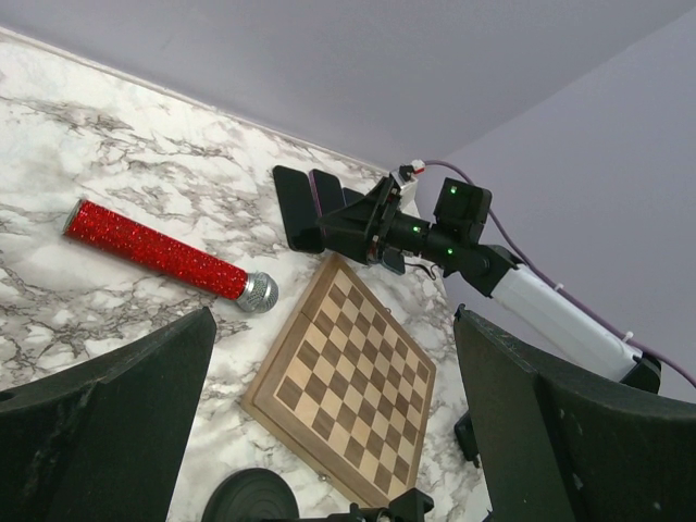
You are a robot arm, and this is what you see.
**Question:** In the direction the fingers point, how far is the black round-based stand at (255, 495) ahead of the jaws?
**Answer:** Approximately 0.015 m

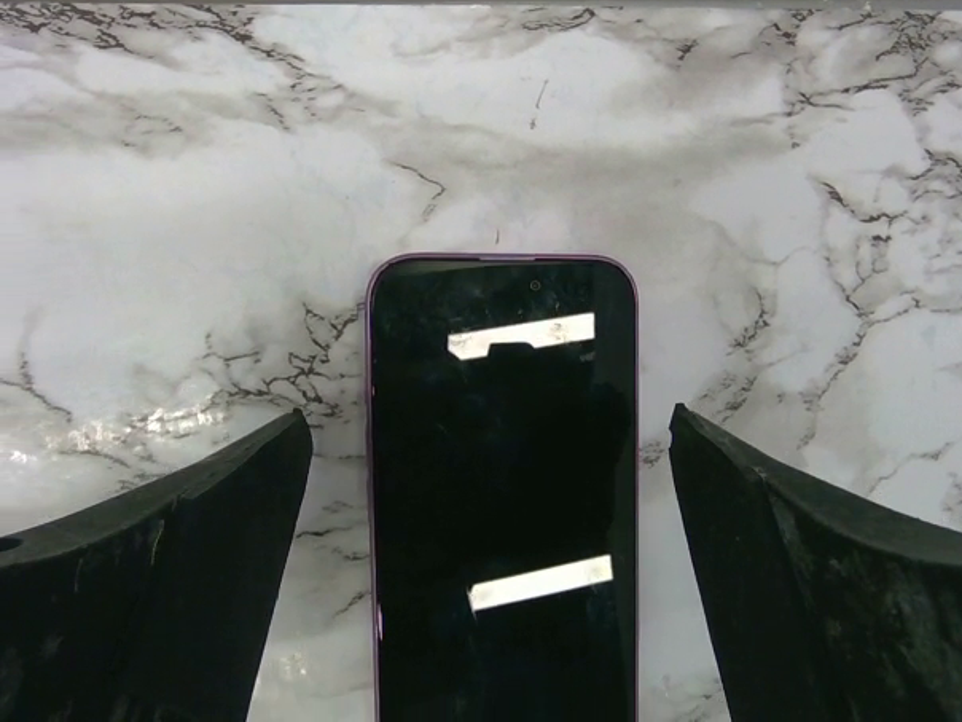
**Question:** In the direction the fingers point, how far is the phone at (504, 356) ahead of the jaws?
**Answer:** Approximately 0.020 m

